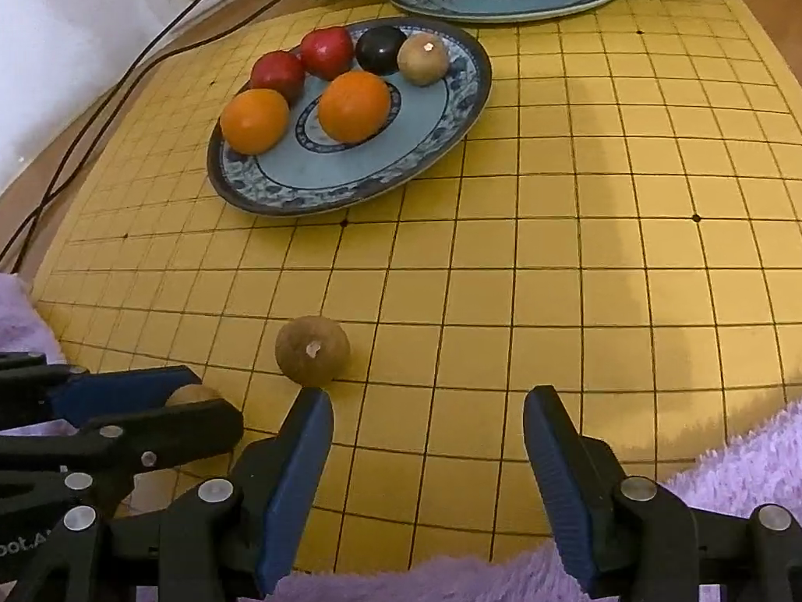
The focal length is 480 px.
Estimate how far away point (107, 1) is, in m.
0.321
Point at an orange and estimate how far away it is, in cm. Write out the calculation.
Pixel: (353, 108)
Edges: (331, 137), (377, 75)
Size in the image = √((377 - 331)² + (137 - 75)²) = 77 px
True size ≈ 3.4 cm
Depth = focal length · true size / size in the image = 480 · 3.4 / 77 = 21.2 cm
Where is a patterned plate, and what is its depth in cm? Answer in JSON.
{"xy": [305, 174], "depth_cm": 21.3}
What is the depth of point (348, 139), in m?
0.207
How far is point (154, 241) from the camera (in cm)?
22.3
